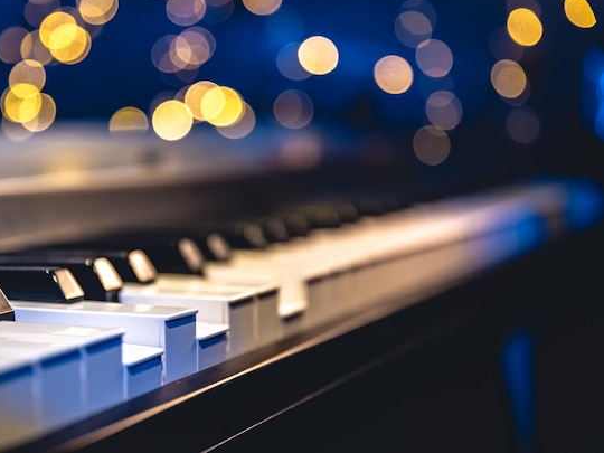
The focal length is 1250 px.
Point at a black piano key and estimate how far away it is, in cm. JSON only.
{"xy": [77, 264], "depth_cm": 41.2}
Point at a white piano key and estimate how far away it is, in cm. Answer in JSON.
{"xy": [130, 320], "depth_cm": 37.0}
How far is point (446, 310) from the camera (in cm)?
55.7
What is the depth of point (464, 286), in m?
0.583
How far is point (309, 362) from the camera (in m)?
0.421
